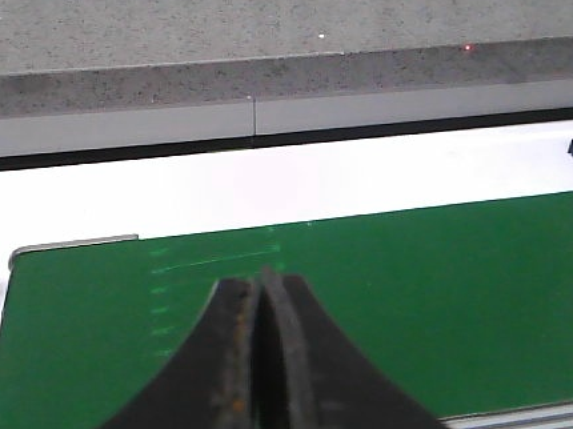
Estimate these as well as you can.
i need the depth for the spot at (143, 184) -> 563 millimetres
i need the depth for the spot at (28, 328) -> 360 millimetres
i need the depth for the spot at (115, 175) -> 571 millimetres
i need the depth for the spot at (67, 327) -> 361 millimetres
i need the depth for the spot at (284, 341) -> 92 millimetres
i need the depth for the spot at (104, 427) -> 71 millimetres
